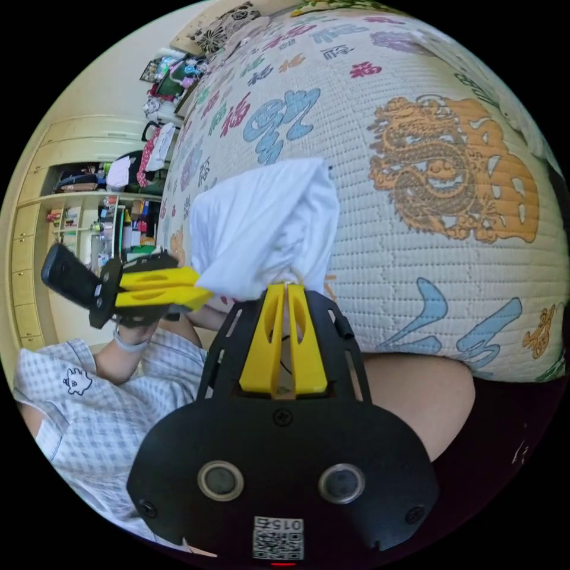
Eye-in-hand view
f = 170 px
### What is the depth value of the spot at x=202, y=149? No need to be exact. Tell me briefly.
Measured from the camera, the spot at x=202, y=149 is 15 inches away.

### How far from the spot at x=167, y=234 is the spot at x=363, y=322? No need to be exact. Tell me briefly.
The Euclidean distance from the spot at x=363, y=322 to the spot at x=167, y=234 measures 33 inches.

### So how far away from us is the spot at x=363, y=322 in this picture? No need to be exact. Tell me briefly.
The spot at x=363, y=322 sits 6 inches from the camera.

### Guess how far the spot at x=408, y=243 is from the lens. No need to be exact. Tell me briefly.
The z-distance from the camera to the spot at x=408, y=243 is 5 inches.

